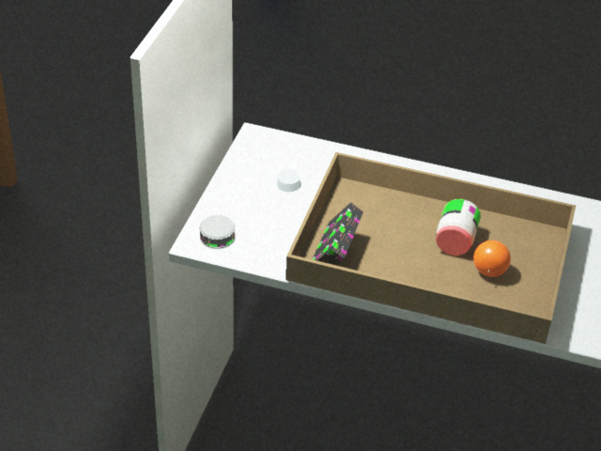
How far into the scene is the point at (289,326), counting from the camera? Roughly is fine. Approximately 13 feet.
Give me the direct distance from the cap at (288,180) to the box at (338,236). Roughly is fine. Approximately 1 foot.
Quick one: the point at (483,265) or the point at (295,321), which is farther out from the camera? The point at (295,321).
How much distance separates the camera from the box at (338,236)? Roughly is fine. Approximately 9 feet.
